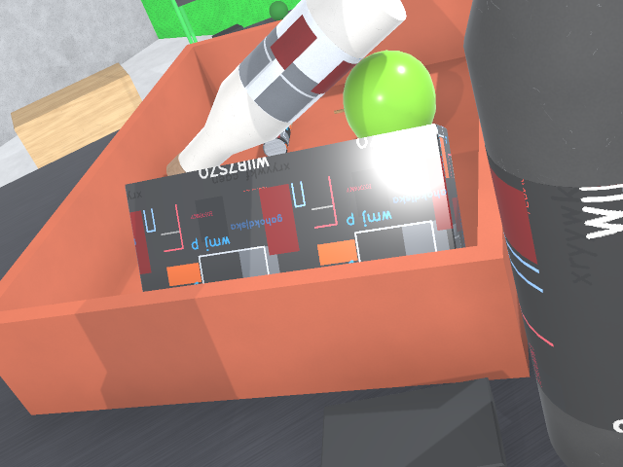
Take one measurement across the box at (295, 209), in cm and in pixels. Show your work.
Real size ≈ 18.7 cm
Endpoints: (133, 235), (455, 184)
Size in pixels = √((455 - 133)² + (235 - 184)²) = 326 px
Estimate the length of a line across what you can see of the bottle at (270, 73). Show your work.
Real size ≈ 5.8 cm
Endpoints: (251, 53), (305, 111)
Size in pixels = √((305 - 251)² + (111 - 53)²) = 79 px
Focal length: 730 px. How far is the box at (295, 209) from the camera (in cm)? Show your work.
Distance = focal length · real size / size in pixels = 730 · 18.7 / 326 = 41.9 cm
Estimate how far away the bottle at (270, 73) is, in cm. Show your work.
Distance = focal length · real size / size in pixels = 730 · 5.8 / 79 = 53.6 cm
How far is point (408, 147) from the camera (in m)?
0.373
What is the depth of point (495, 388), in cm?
35.4
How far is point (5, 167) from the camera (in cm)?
347.8
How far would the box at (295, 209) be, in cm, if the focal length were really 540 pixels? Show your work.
Distance = focal length · real size / size in pixels = 540 · 18.7 / 326 = 31.0 cm
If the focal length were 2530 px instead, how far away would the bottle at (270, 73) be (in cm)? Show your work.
Distance = focal length · real size / size in pixels = 2530 · 5.8 / 79 = 185.7 cm
